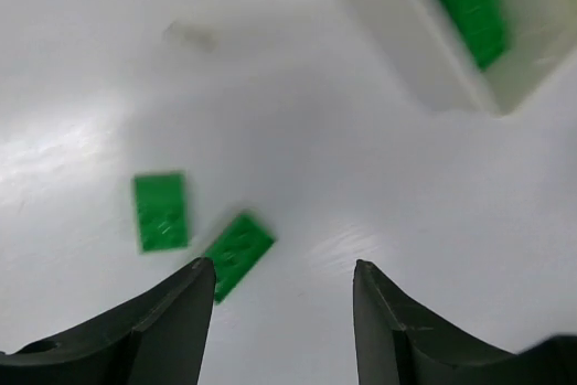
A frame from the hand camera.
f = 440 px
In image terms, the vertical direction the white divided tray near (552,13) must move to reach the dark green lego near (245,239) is down.
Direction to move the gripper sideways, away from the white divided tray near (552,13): left.
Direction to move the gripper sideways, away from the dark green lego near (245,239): right.
